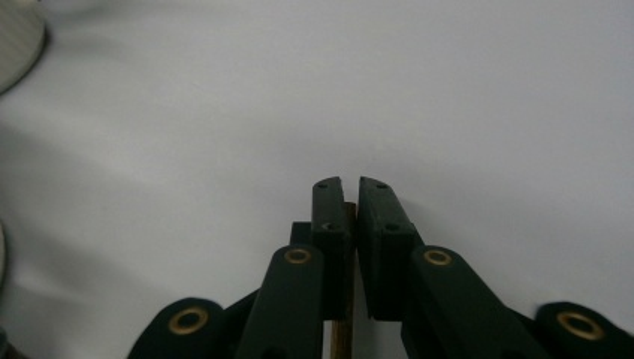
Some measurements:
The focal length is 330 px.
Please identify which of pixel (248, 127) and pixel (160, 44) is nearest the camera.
The nearer one is pixel (248, 127).

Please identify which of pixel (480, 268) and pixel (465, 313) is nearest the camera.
The nearer one is pixel (465, 313).

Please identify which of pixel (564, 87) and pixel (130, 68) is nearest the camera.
The nearer one is pixel (564, 87).

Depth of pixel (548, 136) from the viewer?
Around 0.132 m.

